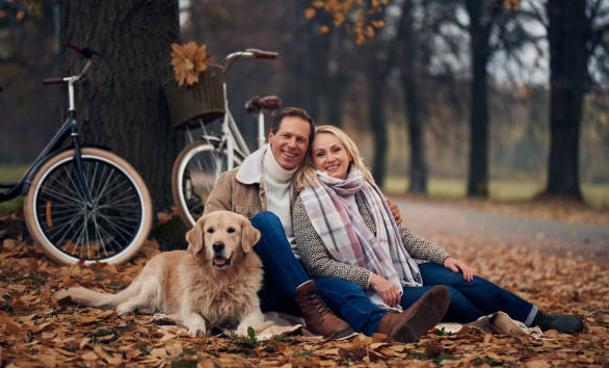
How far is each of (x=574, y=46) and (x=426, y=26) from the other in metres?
5.19

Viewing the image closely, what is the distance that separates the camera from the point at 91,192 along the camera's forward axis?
17.3 ft

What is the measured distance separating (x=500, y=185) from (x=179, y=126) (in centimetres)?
3335

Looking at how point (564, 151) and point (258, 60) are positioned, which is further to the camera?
point (258, 60)

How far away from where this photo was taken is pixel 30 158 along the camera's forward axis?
28.5 m

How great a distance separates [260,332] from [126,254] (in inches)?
75.2

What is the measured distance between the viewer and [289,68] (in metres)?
23.0

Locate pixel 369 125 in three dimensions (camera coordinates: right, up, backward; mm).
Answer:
(2939, 2657, -25938)

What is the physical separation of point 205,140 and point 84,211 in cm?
122

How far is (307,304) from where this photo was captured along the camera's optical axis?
3546 millimetres

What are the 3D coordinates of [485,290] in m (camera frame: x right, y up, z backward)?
(1.20, -0.70, -3.78)

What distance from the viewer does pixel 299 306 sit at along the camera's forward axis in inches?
141

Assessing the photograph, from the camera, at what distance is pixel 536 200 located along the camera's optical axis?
48.5 ft

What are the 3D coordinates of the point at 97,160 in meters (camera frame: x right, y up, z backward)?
(-1.77, 0.20, -4.88)

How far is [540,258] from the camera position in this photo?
7.37 meters

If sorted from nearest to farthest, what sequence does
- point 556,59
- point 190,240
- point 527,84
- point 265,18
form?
point 190,240 → point 556,59 → point 527,84 → point 265,18

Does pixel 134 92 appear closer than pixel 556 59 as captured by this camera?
Yes

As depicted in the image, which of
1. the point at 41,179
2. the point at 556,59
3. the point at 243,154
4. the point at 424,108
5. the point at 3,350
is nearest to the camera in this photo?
the point at 3,350

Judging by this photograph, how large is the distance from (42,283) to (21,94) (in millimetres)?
17921

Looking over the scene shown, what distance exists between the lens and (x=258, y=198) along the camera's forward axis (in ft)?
13.3

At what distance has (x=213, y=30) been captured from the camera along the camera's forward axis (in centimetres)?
2162

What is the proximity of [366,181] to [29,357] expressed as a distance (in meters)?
2.36
